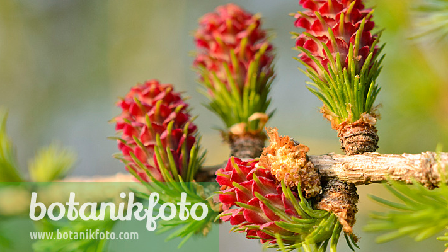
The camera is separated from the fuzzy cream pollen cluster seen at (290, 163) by eight centimetres.
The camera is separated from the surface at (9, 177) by eleven centimetres.
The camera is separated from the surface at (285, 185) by eight centimetres.
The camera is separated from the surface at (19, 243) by twelve centimetres.
